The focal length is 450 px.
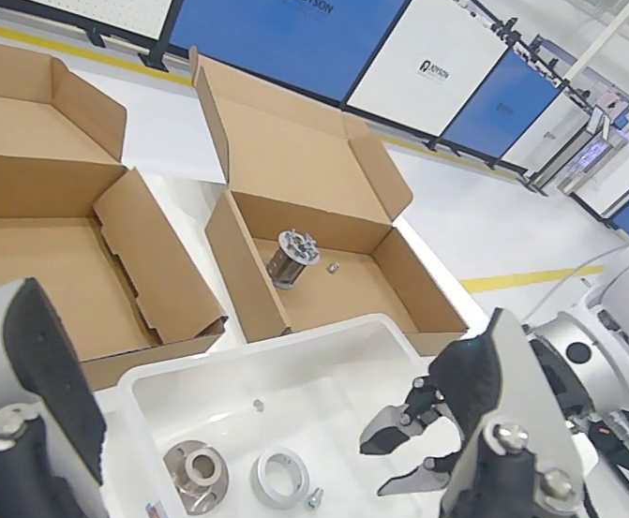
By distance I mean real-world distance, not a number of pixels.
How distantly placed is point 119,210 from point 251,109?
312mm

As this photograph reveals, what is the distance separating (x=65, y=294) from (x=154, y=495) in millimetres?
234

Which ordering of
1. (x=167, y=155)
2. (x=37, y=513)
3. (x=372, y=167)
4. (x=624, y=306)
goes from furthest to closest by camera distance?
(x=167, y=155), (x=372, y=167), (x=624, y=306), (x=37, y=513)

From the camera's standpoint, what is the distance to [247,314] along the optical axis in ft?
1.525

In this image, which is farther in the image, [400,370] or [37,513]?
[400,370]

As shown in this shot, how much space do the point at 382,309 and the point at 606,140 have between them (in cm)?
457.1

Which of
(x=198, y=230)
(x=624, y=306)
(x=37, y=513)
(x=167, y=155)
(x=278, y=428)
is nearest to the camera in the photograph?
(x=37, y=513)

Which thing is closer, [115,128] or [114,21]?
[115,128]

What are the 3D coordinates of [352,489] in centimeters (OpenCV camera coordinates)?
(3.8, 22.1, 42.2)

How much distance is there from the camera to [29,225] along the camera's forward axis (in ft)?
1.386

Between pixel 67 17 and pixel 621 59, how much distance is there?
480.6 cm

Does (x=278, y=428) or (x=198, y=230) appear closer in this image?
(x=278, y=428)

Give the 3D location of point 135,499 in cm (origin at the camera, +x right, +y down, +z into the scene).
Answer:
(-13.1, 17.8, 30.3)

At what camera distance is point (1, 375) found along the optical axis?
0.074 m

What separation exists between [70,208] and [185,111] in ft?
4.991

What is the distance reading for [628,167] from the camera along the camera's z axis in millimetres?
4179

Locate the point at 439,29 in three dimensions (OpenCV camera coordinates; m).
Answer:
(0.625, -1.163, 2.427)

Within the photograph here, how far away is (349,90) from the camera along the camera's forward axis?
2433mm

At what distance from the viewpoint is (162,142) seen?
160.2 centimetres

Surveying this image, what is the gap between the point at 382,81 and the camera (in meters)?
2.505

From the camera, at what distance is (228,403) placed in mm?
403

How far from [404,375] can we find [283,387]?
0.398 feet

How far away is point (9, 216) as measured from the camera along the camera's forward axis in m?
0.411
